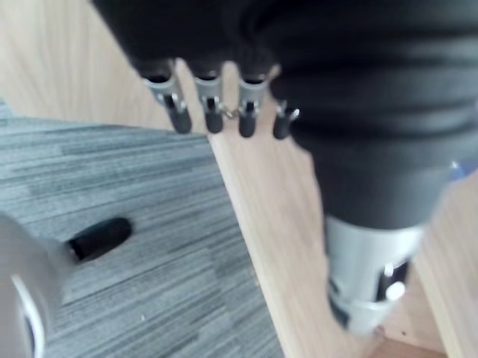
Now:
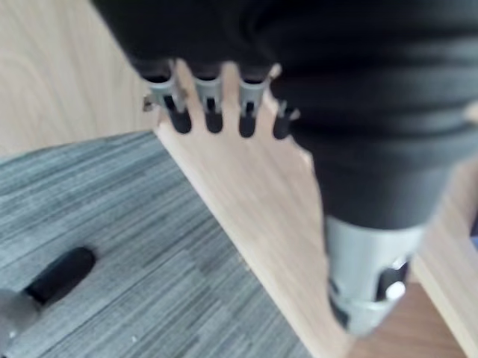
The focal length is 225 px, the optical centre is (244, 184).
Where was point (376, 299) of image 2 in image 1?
on the gripper
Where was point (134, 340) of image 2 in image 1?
[143, 319]
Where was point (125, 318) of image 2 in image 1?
[140, 296]
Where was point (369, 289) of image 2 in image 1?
on the gripper
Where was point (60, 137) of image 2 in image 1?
[139, 120]
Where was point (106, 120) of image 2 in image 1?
hidden
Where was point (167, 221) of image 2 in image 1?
[199, 218]
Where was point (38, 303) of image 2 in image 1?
[77, 257]
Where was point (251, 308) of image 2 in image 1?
[251, 323]
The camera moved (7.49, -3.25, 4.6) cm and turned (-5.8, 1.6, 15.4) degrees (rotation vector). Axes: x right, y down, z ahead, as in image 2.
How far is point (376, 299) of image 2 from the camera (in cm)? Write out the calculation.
In image 1: it moves with the camera, so can't triangulate
Depth ≈ 5.8 cm
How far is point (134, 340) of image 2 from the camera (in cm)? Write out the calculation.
In image 1: (143, 319)
Lens distortion: small
With the camera's turn undone = (143, 319) rotated by (5.8, -1.6, -15.4) degrees = (176, 312)
Disparity in x = 176 - 134 = 42 px
Pixels from centre = 176 - 244 = -68 px
Depth = (focal length * move right - pixels from centre * move ahead) / disparity = (225 * 7.49 - (-68) * 4.6) / 42 = (1685.25 - (-312.8)) / 42 = 1998.05 / 42 = 47.6 cm
